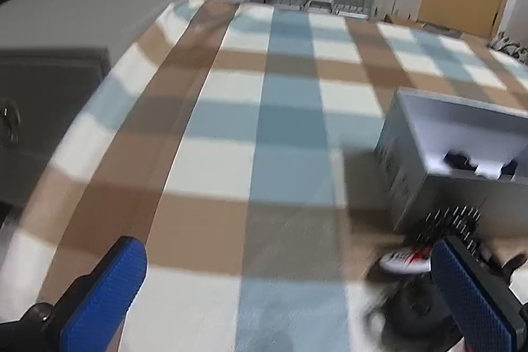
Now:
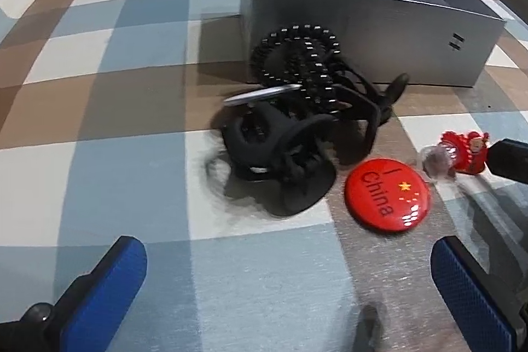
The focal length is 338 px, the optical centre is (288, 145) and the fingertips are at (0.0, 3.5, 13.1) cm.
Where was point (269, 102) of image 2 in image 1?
[430, 279]
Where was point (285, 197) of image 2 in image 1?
out of view
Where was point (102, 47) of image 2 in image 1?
[248, 168]
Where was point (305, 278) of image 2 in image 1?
out of view
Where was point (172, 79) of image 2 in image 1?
[326, 224]
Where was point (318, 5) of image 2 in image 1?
[469, 189]
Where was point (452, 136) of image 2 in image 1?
out of view
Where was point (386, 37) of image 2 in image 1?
[510, 209]
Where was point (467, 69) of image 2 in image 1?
out of view
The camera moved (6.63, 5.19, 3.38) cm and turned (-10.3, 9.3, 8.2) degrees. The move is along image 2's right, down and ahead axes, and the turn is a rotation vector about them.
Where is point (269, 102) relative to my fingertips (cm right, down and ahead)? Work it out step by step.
Match in image 1: (430, 279)
Lens distortion: too large to triangulate
Depth by eye ≈ 15.9 cm
Right of the camera = (x - centre x) · depth / focal length = (269 - 288) · 15.9 / 338 = -0.9 cm
Down from the camera = (y - centre y) · depth / focal length = (102 - 145) · 15.9 / 338 = -2.0 cm
From the fingertips = (right, down, depth) - fingertips = (-0.9, -2.0, 15.9) - (0.0, 3.5, 13.1) = (-0.9, -5.5, 2.8) cm
Would closing now pinch that exact spot? no
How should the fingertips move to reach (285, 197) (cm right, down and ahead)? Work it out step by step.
Match in image 1: out of view, so can't triangulate
Depth by eye ≈ 14.3 cm
Right of the camera = (x - centre x) · depth / focal length = (285 - 288) · 14.3 / 338 = -0.1 cm
Down from the camera = (y - centre y) · depth / focal length = (197 - 145) · 14.3 / 338 = 2.2 cm
From the fingertips = (right, down, depth) - fingertips = (-0.1, 2.2, 14.3) - (0.0, 3.5, 13.1) = (-0.1, -1.3, 1.2) cm
Would closing now pinch that exact spot? no
